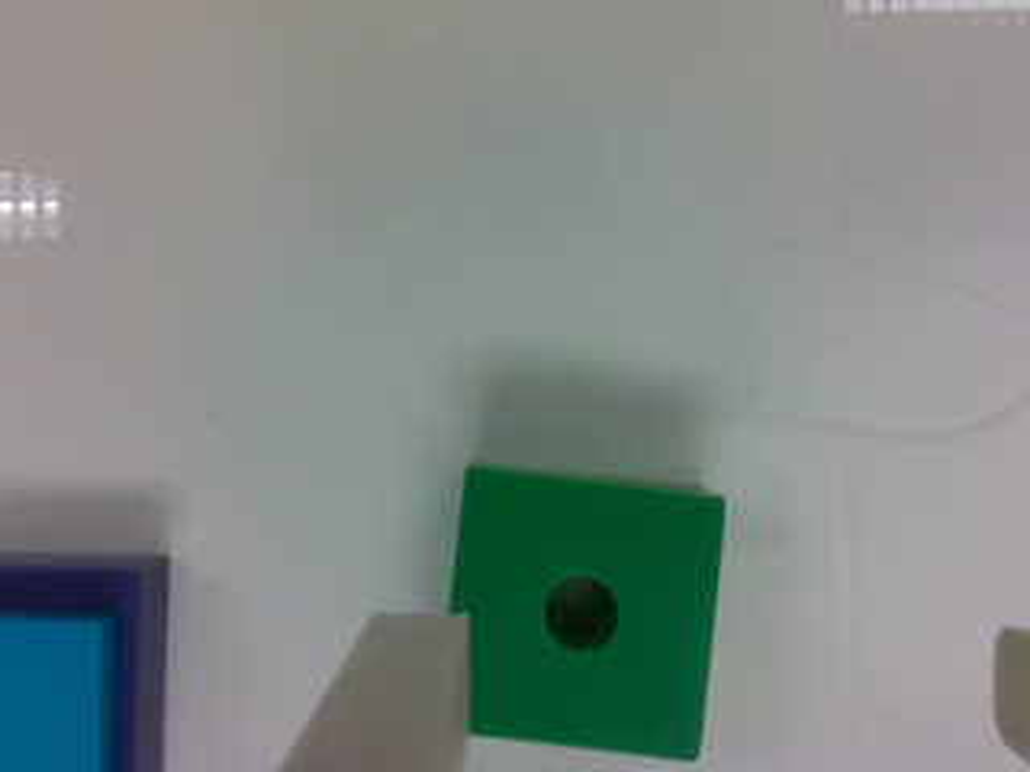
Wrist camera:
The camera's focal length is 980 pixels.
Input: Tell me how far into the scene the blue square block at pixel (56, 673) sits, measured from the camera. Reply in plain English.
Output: It's about 222 millimetres away.
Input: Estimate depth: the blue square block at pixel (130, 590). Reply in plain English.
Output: I'd estimate 232 millimetres.
